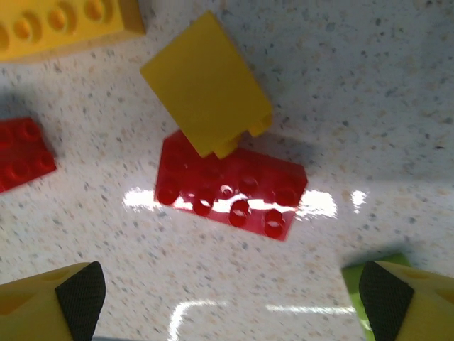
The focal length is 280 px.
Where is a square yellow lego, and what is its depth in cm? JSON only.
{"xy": [201, 78], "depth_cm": 9.4}
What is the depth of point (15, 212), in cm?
16.7
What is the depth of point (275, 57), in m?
0.117
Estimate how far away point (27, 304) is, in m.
0.064
